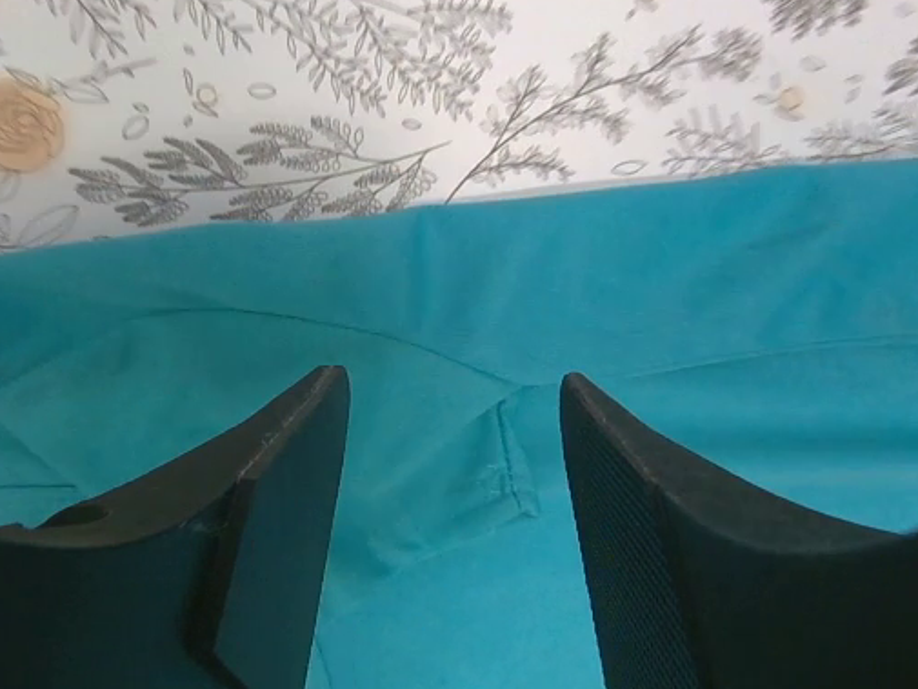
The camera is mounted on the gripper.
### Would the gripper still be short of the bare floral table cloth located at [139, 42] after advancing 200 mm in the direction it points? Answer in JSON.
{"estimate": false}

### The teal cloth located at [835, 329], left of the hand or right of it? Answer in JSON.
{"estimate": "right"}

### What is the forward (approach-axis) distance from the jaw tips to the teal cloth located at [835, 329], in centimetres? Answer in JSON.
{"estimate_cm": 7.7}

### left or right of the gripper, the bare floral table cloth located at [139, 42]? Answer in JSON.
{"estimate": "left"}

